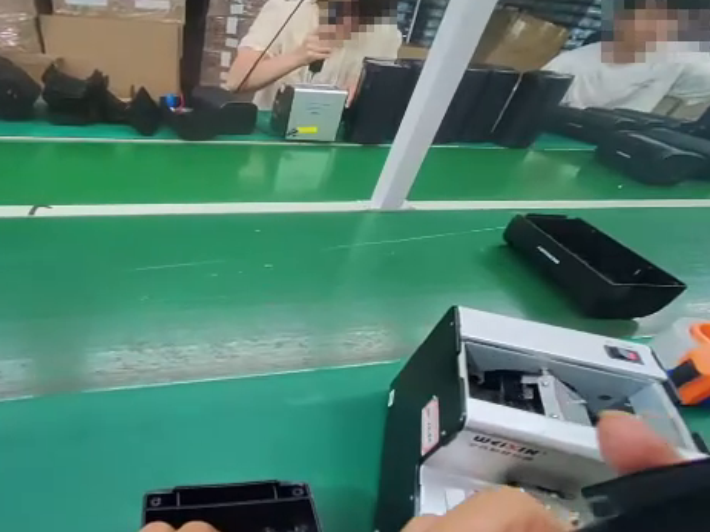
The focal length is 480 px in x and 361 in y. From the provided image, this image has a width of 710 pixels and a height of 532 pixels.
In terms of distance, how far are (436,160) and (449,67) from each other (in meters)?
0.699

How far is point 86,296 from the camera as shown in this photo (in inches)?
18.27

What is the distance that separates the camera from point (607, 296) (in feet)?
2.249

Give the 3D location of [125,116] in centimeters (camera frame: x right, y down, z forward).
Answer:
(-50.5, -44.6, 100.8)

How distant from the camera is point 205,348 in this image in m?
0.444

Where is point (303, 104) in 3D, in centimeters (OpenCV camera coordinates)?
(-11.6, -46.3, 107.5)

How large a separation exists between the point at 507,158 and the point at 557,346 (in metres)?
1.253

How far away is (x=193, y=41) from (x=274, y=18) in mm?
2192

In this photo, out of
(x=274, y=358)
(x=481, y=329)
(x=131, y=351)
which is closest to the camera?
(x=481, y=329)

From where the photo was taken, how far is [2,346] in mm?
379

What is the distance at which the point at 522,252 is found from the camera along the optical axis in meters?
0.761

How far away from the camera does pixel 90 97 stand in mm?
986

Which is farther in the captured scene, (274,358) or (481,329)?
(274,358)

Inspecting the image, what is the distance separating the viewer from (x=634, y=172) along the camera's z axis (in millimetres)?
1335

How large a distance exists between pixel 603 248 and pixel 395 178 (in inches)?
12.18

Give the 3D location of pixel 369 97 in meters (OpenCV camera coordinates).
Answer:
(0.023, -0.499, 1.146)

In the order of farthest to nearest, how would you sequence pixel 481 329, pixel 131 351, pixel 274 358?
pixel 274 358
pixel 131 351
pixel 481 329

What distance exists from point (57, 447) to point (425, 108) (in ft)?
2.347

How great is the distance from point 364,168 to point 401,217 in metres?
0.501

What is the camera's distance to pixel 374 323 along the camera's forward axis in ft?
1.818

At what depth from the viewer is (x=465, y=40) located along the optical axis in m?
0.684
